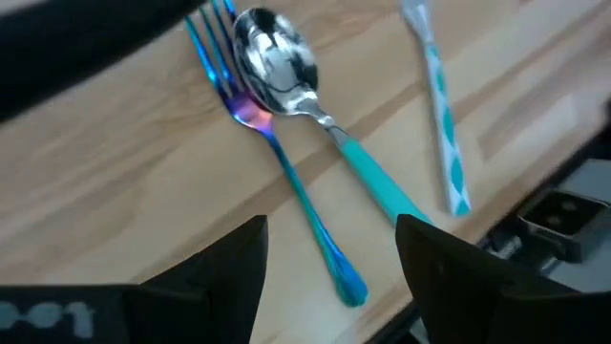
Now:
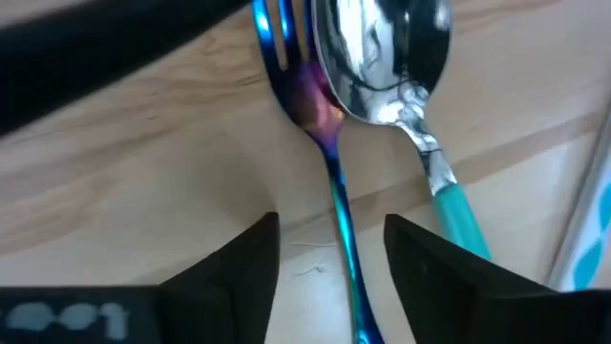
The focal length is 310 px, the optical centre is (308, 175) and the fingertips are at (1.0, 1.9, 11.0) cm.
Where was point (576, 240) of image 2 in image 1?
[443, 161]
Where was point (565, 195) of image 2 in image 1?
[425, 134]
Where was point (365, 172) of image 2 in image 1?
[297, 146]
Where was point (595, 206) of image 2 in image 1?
[443, 135]
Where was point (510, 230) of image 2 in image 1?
[401, 165]
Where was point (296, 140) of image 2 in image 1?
[250, 138]
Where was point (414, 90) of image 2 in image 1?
[306, 88]
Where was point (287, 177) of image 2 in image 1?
[252, 160]
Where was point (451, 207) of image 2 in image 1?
[354, 155]
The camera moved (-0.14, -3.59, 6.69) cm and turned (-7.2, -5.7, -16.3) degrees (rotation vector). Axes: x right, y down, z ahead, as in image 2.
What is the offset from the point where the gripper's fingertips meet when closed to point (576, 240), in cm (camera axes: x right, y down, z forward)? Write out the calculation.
In image 1: (443, 161)
Lens distortion: small
Corrected for the turn = (443, 161) rotated by (7.2, 5.7, 16.3) degrees = (486, 166)
Disparity in x = 486 - 576 = -90 px
Pixels from centre = 486 - 308 = 178 px
Depth = (focal length × move right - pixels from centre × move ahead) / disparity = (310 × (-0.14) - 178 × 6.69) / (-90) = (-43.4 - 1190.82) / (-90) = -1234.22 / (-90) = 13.7 cm
Right of the camera ≈ 12.0 cm
Down from the camera ≈ 2.9 cm
Offset = (right, down, depth) - fingertips = (12.0, 2.9, 13.7) - (1.0, 1.9, 11.0) = (11.0, 1.0, 2.7) cm
Between the fingers? no
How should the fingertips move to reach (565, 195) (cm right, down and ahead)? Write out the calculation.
In image 1: (425, 134)
Lens distortion: small
Corrected for the turn = (425, 134) rotated by (7.2, 5.7, 16.3) degrees = (477, 133)
Disparity in x = 477 - 565 = -88 px
Pixels from centre = 477 - 308 = 169 px
Depth = (focal length × move right - pixels from centre × move ahead) / disparity = (310 × (-0.14) - 169 × 6.69) / (-88) = (-43.4 - 1130.61) / (-88) = -1174.01 / (-88) = 13.3 cm
Right of the camera ≈ 11.2 cm
Down from the camera ≈ 0.9 cm
Offset = (right, down, depth) - fingertips = (11.2, 0.9, 13.3) - (1.0, 1.9, 11.0) = (10.2, -1.0, 2.3) cm
Between the fingers? no
